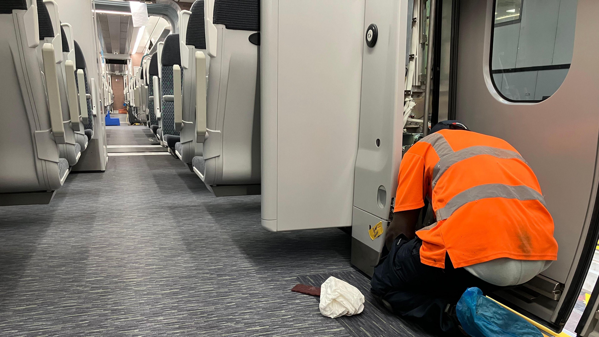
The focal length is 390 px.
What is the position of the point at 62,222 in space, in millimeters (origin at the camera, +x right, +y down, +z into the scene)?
(-1791, 408, 2979)

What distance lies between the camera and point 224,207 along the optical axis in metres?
3.61

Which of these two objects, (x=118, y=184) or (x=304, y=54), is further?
(x=118, y=184)

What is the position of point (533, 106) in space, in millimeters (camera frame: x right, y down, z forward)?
(1044, -275, 1758)

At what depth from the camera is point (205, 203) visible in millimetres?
3727

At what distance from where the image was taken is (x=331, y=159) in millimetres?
2127

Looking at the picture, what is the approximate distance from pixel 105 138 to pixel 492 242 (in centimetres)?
552

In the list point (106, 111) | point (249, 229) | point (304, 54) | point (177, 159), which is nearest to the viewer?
point (304, 54)

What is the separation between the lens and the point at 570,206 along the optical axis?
1.61m

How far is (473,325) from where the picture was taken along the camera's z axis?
1436 millimetres

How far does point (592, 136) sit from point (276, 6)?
4.74 ft

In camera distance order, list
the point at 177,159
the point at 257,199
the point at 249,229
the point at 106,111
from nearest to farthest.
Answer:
the point at 249,229, the point at 257,199, the point at 177,159, the point at 106,111

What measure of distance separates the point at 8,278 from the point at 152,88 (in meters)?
5.44

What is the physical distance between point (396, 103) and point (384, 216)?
54 cm

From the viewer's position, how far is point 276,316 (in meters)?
1.66

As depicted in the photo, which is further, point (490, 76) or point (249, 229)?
point (249, 229)

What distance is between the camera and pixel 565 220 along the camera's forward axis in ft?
5.35

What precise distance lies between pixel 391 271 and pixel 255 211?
6.34 ft

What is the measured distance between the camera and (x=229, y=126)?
2.52 metres

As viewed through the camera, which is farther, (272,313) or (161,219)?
(161,219)

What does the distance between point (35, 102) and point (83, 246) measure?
0.94m

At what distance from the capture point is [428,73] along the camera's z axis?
89.0 inches

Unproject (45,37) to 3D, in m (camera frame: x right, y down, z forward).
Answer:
(-1.57, -0.81, 2.43)
